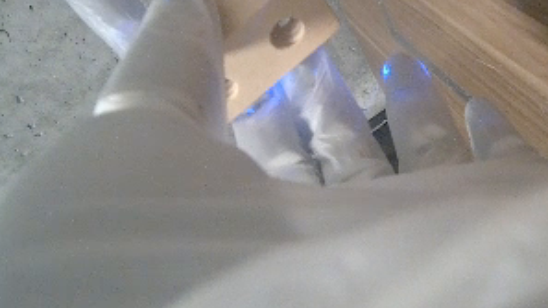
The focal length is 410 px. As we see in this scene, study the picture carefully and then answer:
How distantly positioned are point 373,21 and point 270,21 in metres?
0.439

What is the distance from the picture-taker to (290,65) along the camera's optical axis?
5.04 inches

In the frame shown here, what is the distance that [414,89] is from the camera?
0.133 m

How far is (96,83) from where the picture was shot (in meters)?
0.665

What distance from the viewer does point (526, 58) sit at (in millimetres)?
219

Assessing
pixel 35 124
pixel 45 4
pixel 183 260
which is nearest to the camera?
pixel 183 260

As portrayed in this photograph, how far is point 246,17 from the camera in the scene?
11.9 centimetres

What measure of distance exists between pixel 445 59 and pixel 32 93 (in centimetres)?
56.8

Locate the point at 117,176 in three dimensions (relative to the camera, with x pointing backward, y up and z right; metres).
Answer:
(-0.063, -0.003, -0.021)

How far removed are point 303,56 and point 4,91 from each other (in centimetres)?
63.2

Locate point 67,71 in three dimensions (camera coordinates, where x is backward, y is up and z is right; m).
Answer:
(-0.646, 0.107, -0.276)

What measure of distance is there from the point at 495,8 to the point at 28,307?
0.252m

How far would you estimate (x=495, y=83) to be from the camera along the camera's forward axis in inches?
10.99

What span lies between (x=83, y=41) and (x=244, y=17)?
22.60 inches

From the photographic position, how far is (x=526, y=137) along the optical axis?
0.278 m

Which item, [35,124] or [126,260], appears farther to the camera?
[35,124]

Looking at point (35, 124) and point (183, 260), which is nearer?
point (183, 260)

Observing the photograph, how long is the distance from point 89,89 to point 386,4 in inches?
17.92

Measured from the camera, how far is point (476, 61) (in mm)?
286

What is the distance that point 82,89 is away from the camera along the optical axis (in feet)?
2.183

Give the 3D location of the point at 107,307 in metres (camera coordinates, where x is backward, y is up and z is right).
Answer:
(-0.051, -0.016, -0.018)

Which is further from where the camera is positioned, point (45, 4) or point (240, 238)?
point (45, 4)

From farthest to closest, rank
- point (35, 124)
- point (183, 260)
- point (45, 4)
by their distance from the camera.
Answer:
point (35, 124)
point (45, 4)
point (183, 260)
